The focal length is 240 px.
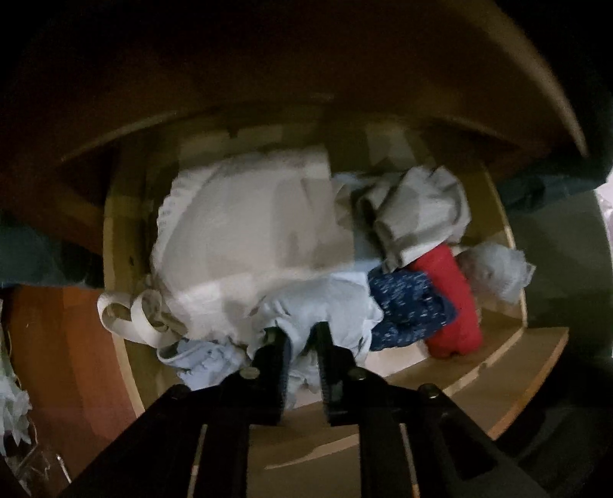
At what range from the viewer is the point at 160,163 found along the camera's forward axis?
18.2 centimetres

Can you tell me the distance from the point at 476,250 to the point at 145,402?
0.921 feet

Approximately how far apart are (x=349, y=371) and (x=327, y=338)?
0.028 metres

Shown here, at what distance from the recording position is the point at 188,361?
0.456ft

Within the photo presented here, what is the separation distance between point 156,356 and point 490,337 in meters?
0.315

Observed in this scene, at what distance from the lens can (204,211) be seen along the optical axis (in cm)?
13.0

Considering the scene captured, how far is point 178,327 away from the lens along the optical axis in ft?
0.457

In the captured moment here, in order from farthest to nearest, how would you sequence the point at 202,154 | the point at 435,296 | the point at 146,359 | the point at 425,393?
1. the point at 202,154
2. the point at 435,296
3. the point at 146,359
4. the point at 425,393

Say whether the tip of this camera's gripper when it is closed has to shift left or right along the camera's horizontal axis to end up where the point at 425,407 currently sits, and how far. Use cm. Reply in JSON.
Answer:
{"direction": "right", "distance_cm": 3.9}

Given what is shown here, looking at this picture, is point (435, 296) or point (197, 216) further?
point (435, 296)

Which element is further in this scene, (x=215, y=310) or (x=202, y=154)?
(x=202, y=154)

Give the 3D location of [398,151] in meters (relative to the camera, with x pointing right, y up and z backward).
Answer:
(0.114, 0.135, -0.241)

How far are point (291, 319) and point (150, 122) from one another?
0.112m

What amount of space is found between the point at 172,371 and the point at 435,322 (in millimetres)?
217

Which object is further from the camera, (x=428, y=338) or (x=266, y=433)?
(x=428, y=338)

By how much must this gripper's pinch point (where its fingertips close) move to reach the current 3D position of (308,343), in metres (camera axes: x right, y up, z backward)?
(0.004, -0.006, 0.013)

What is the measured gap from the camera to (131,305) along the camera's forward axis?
118 mm

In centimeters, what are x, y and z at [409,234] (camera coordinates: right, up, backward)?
(7.8, 2.2, -15.8)

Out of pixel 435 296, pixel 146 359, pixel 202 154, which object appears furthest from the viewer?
pixel 202 154

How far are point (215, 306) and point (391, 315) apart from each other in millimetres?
127

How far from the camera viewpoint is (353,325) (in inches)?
5.43

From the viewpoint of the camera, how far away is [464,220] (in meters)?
0.174

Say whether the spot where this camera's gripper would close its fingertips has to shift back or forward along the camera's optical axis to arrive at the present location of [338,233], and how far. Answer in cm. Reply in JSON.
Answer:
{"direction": "forward", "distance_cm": 2.4}

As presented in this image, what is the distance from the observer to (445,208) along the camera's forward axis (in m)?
0.160

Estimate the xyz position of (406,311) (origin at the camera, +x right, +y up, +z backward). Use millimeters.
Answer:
(79, -36, -163)

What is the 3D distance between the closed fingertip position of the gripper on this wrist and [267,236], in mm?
56

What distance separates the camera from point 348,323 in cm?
13.4
